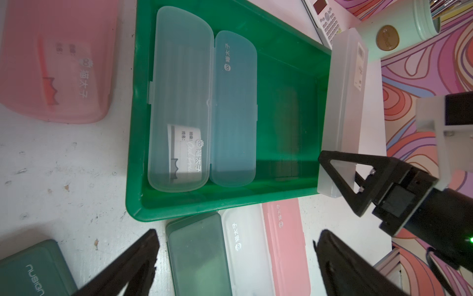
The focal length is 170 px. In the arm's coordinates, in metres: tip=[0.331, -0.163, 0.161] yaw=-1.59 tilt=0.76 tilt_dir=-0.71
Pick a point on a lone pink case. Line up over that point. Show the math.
Lone pink case: pixel (56, 63)
Spot straight below the gripper: (194, 206)
Error right in the image: about -0.119 m
Error up in the image: about 0.128 m
Image right, in the arm's axes = (cos(yaw), sin(yaw)) = (cos(-1.59), sin(-1.59)) = (-0.019, -1.000)
Image up, in the arm's axes = (-sin(yaw), cos(yaw)) = (1.000, -0.019)
Move = error right * image right + error up * image up = -0.119 * (-0.019, -1.000) + 0.128 * (1.000, -0.019) = (0.130, 0.117) m
Target = tip + move = (0.331, -0.163) + (0.130, 0.117) = (0.461, -0.046) m
Distance to move = sqrt(0.130^2 + 0.117^2) = 0.175 m
Lined up to begin with (within 0.02 m)? 0.175 >= 0.02, so no
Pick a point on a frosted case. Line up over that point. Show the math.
Frosted case: pixel (179, 101)
Spot straight below the gripper: (194, 206)
Error right in the image: about -0.009 m
Error up in the image: about 0.112 m
Image right, in the arm's axes = (cos(yaw), sin(yaw)) = (cos(-1.59), sin(-1.59)) = (-0.019, -1.000)
Image up, in the arm's axes = (-sin(yaw), cos(yaw)) = (1.000, -0.019)
Move = error right * image right + error up * image up = -0.009 * (-0.019, -1.000) + 0.112 * (1.000, -0.019) = (0.112, 0.007) m
Target = tip + move = (0.331, -0.163) + (0.112, 0.007) = (0.443, -0.156) m
Distance to move = sqrt(0.112^2 + 0.007^2) = 0.112 m
Lined up to begin with (within 0.02 m)? 0.112 >= 0.02, so no
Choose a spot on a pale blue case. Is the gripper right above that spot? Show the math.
Pale blue case: pixel (234, 107)
Spot straight below the gripper: (194, 206)
Error right in the image: about 0.071 m
Error up in the image: about 0.118 m
Image right, in the arm's axes = (cos(yaw), sin(yaw)) = (cos(-1.59), sin(-1.59)) = (-0.019, -1.000)
Image up, in the arm's axes = (-sin(yaw), cos(yaw)) = (1.000, -0.019)
Move = error right * image right + error up * image up = 0.071 * (-0.019, -1.000) + 0.118 * (1.000, -0.019) = (0.117, -0.073) m
Target = tip + move = (0.331, -0.163) + (0.117, -0.073) = (0.448, -0.236) m
Distance to move = sqrt(0.117^2 + (-0.073)^2) = 0.138 m
Lined up (within 0.02 m)? 0.138 >= 0.02, so no
